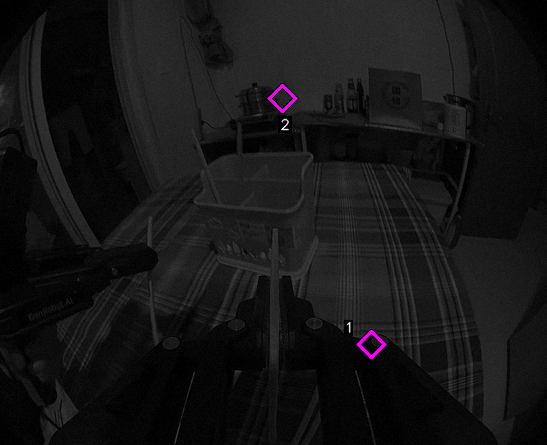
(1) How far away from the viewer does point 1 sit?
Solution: ~6 cm
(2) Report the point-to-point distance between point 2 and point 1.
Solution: ~165 cm
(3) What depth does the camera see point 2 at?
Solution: ~135 cm
